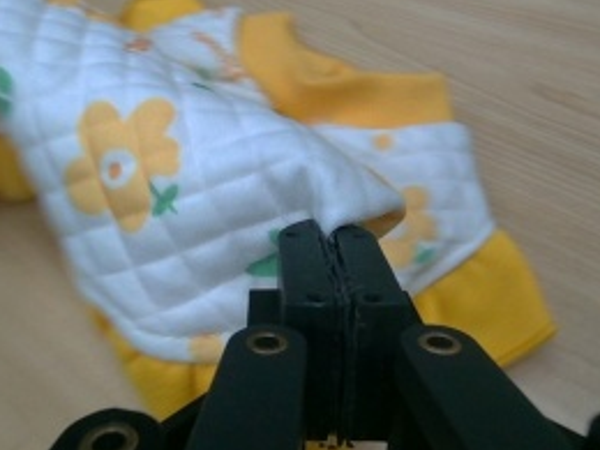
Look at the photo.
Pixel column 268, row 236 sits 12.5 centimeters from the camera.
Pixel column 580, row 183 sits 18.3 centimeters from the camera.
Pixel column 271, row 386 sits 6.1 centimeters from the camera.
Pixel column 199, row 171 sits 12.3 centimeters from the camera.
Pixel column 598, row 358 sits 15.1 centimeters from the camera.
